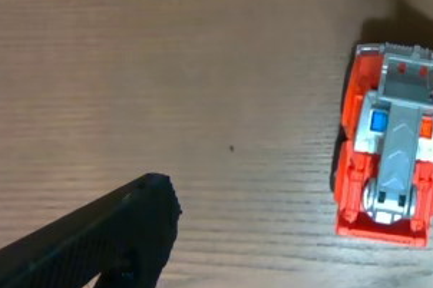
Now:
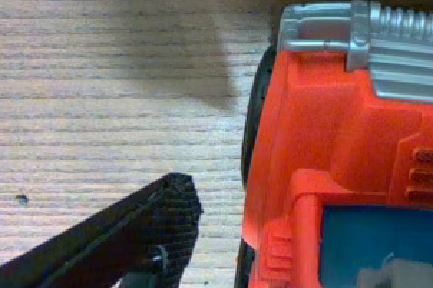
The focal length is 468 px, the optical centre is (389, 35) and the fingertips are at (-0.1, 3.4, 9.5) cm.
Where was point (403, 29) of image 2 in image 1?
[394, 48]
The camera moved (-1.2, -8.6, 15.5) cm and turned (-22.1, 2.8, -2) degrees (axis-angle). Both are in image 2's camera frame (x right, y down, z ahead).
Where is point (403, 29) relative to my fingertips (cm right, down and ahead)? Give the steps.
Match in image 1: (394, 48)
Lens distortion: small
Corrected for the turn = (394, 48) rotated by (22.1, -2.8, 2) degrees = (373, -140)
Parallax in y = -140 - 29 = -169 px
Pixels from centre = -140 - 35 = -175 px
Depth = (focal length × move down - pixels from centre × move ahead) / parallax = (468 × (-8.6) - (-175) × 15.5) / (-169) = (-4024.8 - (-2712.5)) / (-169) = -1312.3 / (-169) = 7.8 cm
Right of the camera = (x - centre x) × depth / focal length = (403 - 389) × 7.8 / 468 = 0.2 cm
Down from the camera = (y - centre y) × depth / focal length = (29 - 35) × 7.8 / 468 = -0.1 cm
Offset = (right, down, depth) - fingertips = (0.2, -0.1, 7.8) - (-0.1, 3.4, 9.5) = (0.3, -3.5, -1.7) cm
Between the fingers? no
